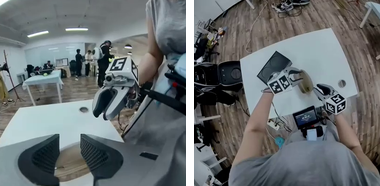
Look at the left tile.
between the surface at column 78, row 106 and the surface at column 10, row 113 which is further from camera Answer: The surface at column 10, row 113
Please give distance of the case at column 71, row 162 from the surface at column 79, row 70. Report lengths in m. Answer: About 4.6 m
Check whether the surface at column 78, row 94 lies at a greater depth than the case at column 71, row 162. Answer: Yes
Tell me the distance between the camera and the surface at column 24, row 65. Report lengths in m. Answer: About 3.5 m
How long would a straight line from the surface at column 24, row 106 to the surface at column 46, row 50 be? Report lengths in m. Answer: About 4.5 m
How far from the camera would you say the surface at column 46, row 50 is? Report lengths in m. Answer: About 4.0 m
